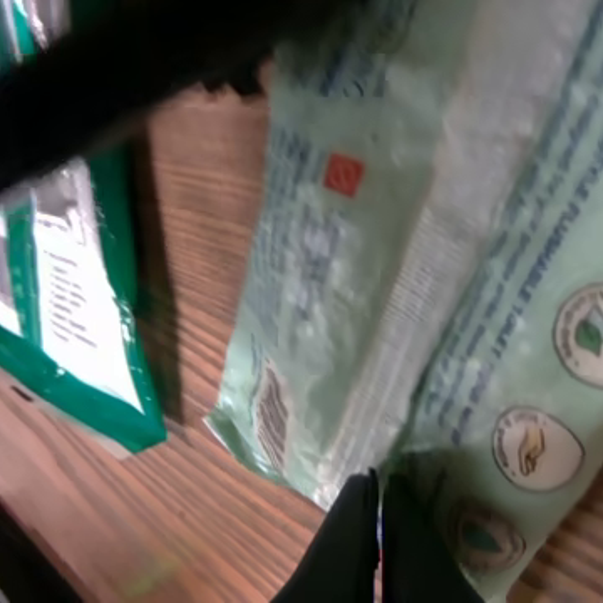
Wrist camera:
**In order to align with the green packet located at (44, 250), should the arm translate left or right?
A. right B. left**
B

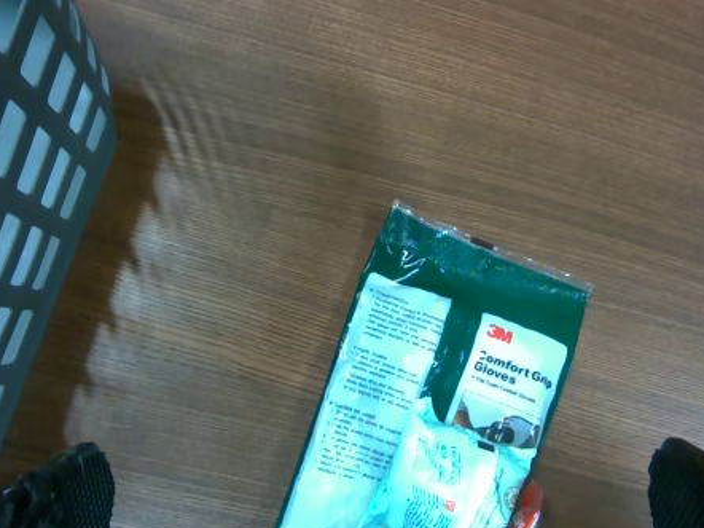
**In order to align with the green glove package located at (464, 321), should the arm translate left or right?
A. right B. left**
A

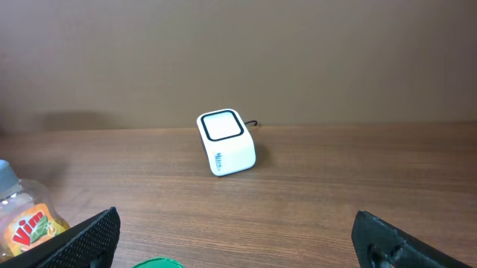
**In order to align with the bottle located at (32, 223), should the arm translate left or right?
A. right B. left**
B

